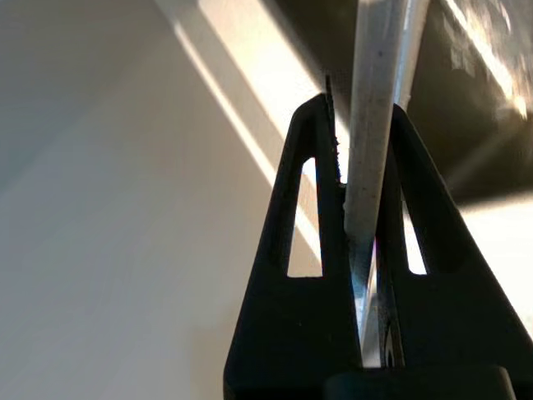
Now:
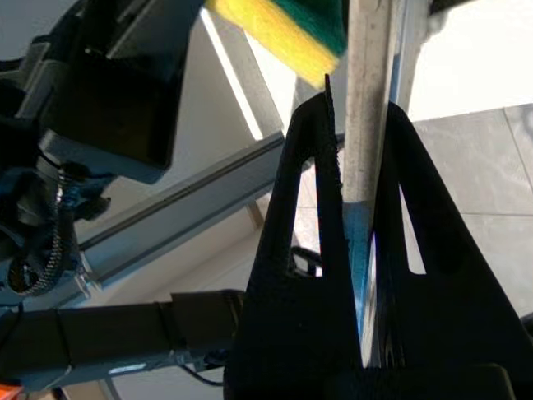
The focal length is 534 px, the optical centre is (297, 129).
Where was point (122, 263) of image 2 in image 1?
out of view
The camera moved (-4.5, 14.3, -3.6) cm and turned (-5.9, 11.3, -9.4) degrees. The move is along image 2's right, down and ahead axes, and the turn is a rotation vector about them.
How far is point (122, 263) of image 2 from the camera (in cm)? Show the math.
In image 1: out of view, so can't triangulate
Estimated depth ≈ 70.2 cm
